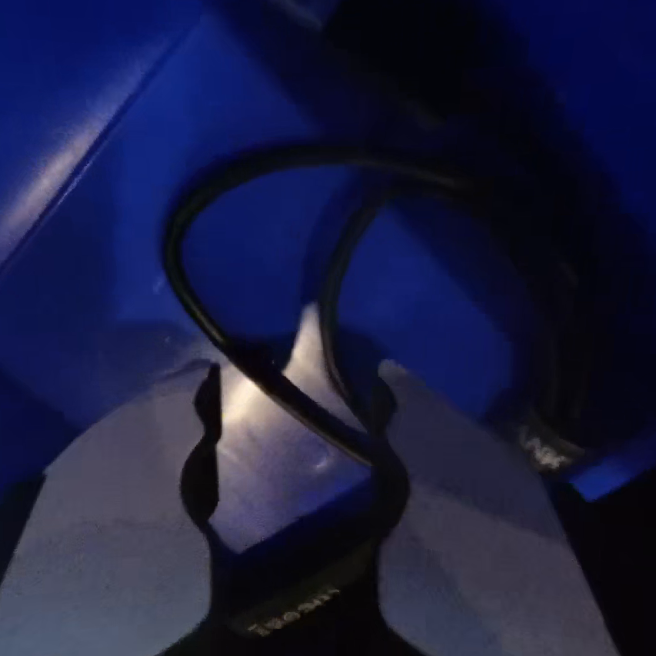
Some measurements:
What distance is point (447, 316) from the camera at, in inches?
The depth is 5.6 in.

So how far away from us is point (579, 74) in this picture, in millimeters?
It's roughly 98 mm from the lens.

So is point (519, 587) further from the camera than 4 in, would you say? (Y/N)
N

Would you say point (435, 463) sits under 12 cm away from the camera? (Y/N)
Y

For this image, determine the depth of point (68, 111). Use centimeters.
Roughly 10.2 cm.

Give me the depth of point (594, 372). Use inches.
Maybe 5.6 in.

